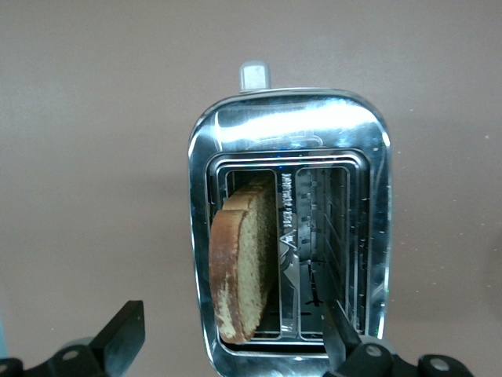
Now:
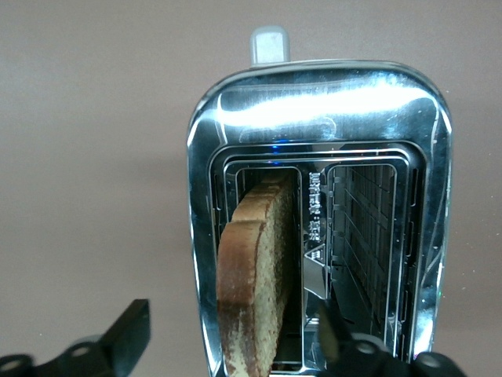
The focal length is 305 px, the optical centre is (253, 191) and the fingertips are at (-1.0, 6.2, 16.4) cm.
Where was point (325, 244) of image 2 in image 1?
[296, 230]
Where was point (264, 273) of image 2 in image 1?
[247, 251]
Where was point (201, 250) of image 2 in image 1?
[198, 236]
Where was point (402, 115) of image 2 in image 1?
[350, 129]
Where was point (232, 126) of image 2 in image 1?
[223, 137]
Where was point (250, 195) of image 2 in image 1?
[238, 192]
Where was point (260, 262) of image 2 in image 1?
[243, 240]
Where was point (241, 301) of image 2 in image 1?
[227, 267]
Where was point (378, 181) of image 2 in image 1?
[341, 183]
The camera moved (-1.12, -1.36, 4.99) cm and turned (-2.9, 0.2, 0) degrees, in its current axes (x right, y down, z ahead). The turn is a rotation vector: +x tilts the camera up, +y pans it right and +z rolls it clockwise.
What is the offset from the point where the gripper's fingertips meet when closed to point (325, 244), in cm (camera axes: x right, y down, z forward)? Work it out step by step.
Match in image 1: (296, 230)
Lens distortion: small
With the camera's turn undone = (296, 230) rotated by (2.9, -0.2, 0) degrees = (295, 214)
Parallax in x = 295 - 325 = -30 px
Pixels from centre = 295 - 253 = 42 px
Depth = (focal length * move right - pixels from centre * move ahead) / parallax = (305 * (-1.12) - 42 * 4.99) / (-30) = (-341.6 - 209.58) / (-30) = -551.18 / (-30) = 18.4 cm
Right of the camera = (x - centre x) * depth / focal length = (325 - 253) * 18.4 / 305 = 4.3 cm
Down from the camera = (y - centre y) * depth / focal length = (244 - 191) * 18.4 / 305 = 3.2 cm
Offset = (right, down, depth) - fingertips = (4.3, 3.2, 18.4) - (-1.0, 6.2, 16.4) = (5.3, -3.0, 2.0) cm
Would closing now pinch that exact spot? no
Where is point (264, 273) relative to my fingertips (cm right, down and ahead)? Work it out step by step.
Match in image 1: (247, 251)
Lens distortion: small
With the camera's turn undone = (247, 251) rotated by (2.9, -0.2, 0) degrees = (246, 235)
Parallax in y = 235 - 273 = -38 px
Pixels from centre = 235 - 191 = 44 px
Depth = (focal length * move down - pixels from centre * move ahead) / parallax = (305 * (-1.36) - 44 * 4.99) / (-38) = (-414.8 - 219.56) / (-38) = -634.36 / (-38) = 16.7 cm
Right of the camera = (x - centre x) * depth / focal length = (264 - 253) * 16.7 / 305 = 0.6 cm
Down from the camera = (y - centre y) * depth / focal length = (273 - 191) * 16.7 / 305 = 4.5 cm
Offset = (right, down, depth) - fingertips = (0.6, 4.5, 16.7) - (-1.0, 6.2, 16.4) = (1.6, -1.7, 0.3) cm
Would closing now pinch that exact spot? maybe
